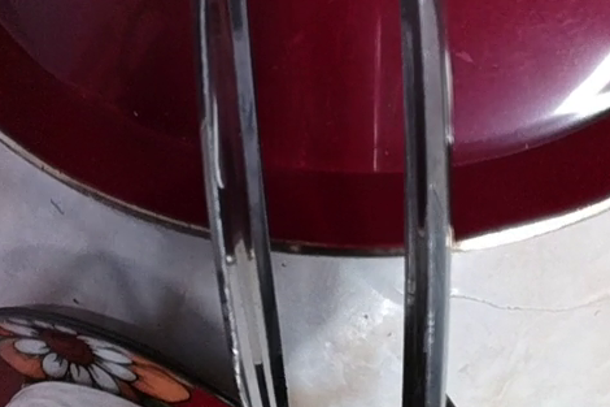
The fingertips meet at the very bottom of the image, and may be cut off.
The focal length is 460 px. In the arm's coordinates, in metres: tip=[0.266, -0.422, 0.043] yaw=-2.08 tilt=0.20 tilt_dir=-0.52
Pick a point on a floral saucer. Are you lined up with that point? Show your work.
Floral saucer: at (5, 350)
Where the gripper would land: (346, 318)
Offset right in the picture ≈ -0.118 m
Offset up in the picture ≈ -0.014 m
Picture right, in the arm's axes = (cos(yaw), sin(yaw)) = (cos(-2.08), sin(-2.08)) = (-0.487, -0.873)
Picture up, in the arm's axes = (-sin(yaw), cos(yaw)) = (0.873, -0.487)
Move = offset right × picture right + offset up × picture up = -0.118 × (-0.487, -0.873) + (-0.014) × (0.873, -0.487) = (0.045, 0.110) m
Target = tip + move = (0.266, -0.422) + (0.045, 0.110) = (0.311, -0.312) m
Distance to move = √(0.045² + 0.110²) = 0.119 m
Lined up (within 0.02 m)? 0.119 ≥ 0.02, so no
